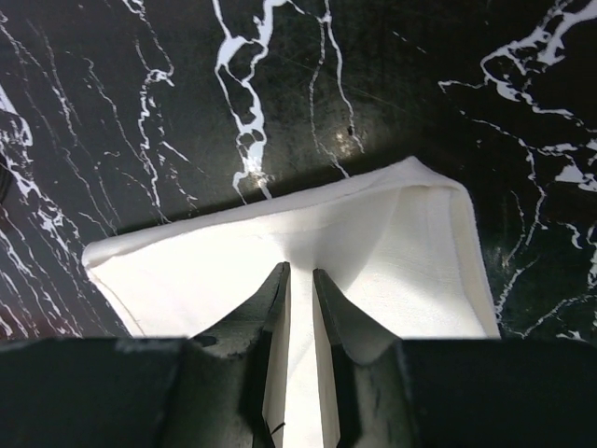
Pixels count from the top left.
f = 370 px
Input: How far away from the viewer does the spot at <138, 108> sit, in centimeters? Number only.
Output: 18.6
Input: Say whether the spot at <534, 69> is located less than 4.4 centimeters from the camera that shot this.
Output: no
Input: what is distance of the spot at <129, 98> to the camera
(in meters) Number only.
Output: 0.186
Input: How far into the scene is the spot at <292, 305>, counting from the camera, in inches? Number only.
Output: 7.4
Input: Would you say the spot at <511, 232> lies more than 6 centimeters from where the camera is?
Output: yes
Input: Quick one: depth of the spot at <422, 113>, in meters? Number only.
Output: 0.125
